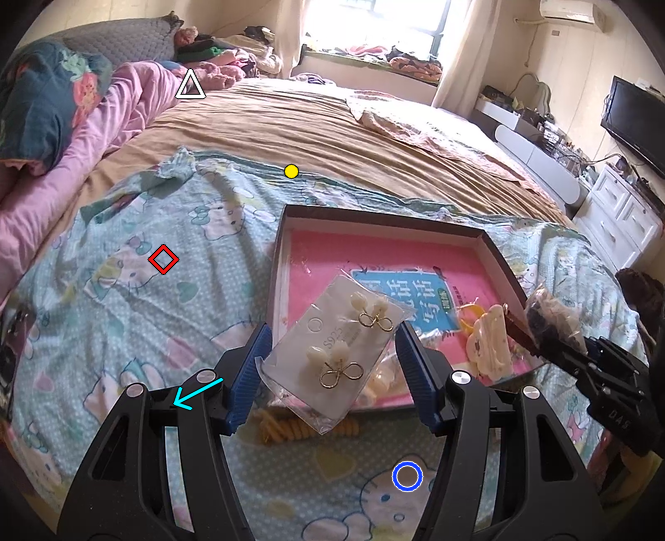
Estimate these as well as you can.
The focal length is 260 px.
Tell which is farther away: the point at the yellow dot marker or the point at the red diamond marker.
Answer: the point at the yellow dot marker
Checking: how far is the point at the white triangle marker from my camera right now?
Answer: approx. 0.878 m
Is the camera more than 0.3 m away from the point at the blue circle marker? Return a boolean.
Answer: false
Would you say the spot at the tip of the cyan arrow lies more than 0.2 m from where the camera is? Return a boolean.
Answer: false
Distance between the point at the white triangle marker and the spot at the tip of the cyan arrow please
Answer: approx. 1.398 m
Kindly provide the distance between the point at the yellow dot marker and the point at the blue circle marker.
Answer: approx. 0.464 m
